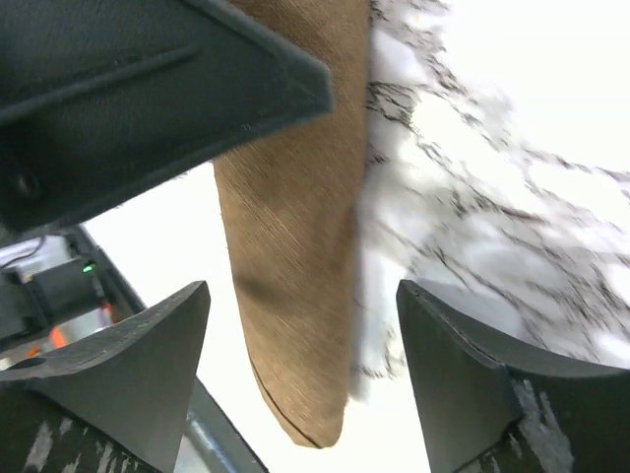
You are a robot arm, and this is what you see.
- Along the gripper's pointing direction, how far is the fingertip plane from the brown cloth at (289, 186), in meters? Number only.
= 0.014
